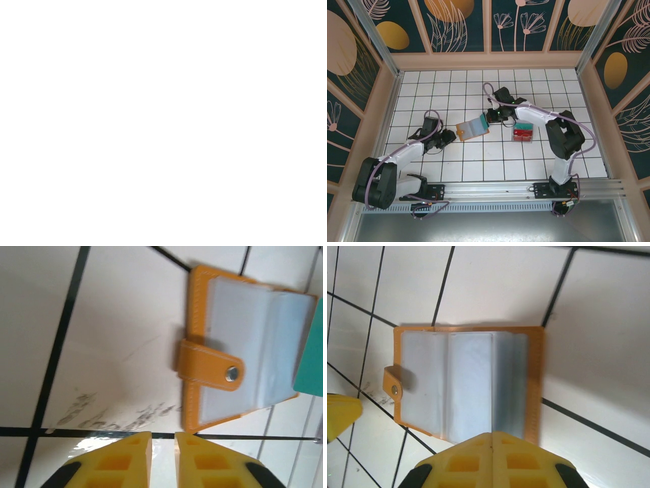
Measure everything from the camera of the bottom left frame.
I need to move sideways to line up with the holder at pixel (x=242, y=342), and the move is 5.7 cm to the right.
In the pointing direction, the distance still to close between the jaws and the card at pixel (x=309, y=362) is 10.1 cm.
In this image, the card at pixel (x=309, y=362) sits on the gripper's right.
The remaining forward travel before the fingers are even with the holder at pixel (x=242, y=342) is 6.7 cm.
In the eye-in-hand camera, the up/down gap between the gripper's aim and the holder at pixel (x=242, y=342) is 2.6 cm up.
